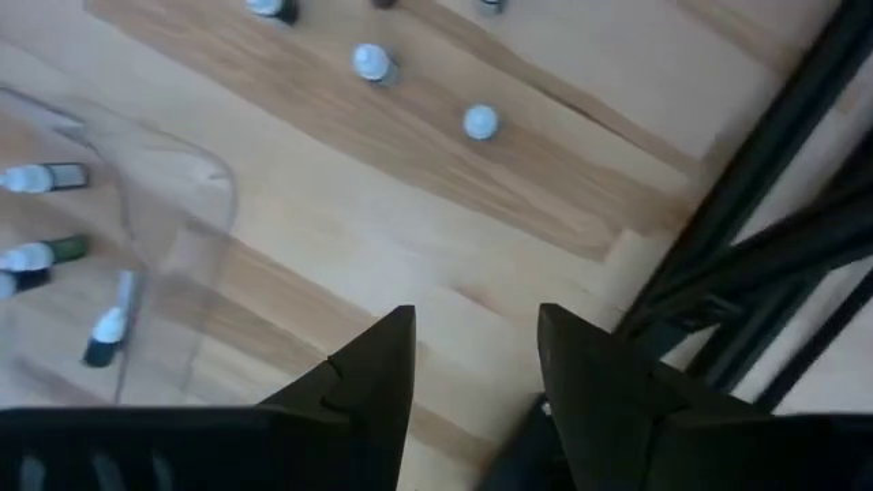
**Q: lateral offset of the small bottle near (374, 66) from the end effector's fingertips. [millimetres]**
Maybe 46 millimetres to the left.

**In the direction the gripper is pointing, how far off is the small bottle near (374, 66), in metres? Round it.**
0.16 metres.

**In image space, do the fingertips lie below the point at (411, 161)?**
Yes.

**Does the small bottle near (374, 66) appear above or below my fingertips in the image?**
The small bottle near (374, 66) appears above the fingertips in the image.

